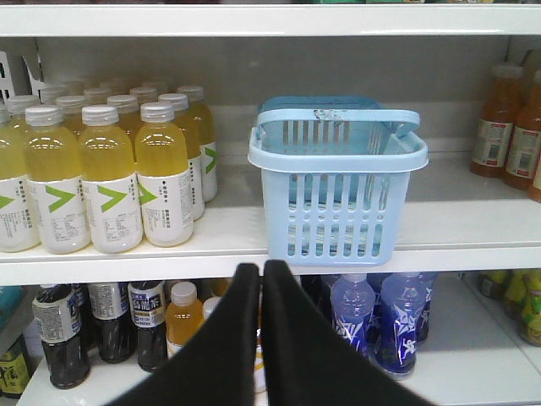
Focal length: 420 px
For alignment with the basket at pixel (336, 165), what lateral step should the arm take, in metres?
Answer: right by 0.084 m
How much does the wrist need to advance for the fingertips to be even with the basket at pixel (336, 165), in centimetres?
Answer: 30.6 cm
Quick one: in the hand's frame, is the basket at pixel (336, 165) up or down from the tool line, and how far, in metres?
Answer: down by 0.066 m
